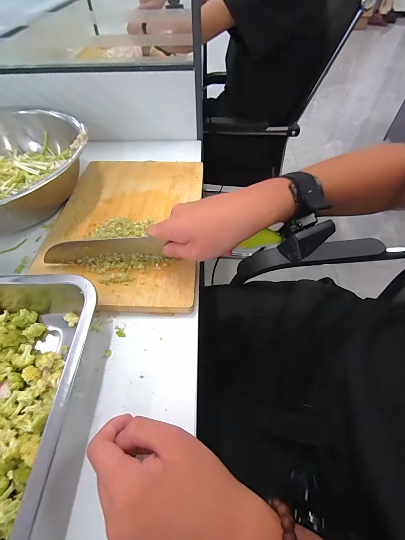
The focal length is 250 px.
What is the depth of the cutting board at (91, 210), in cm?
39.9
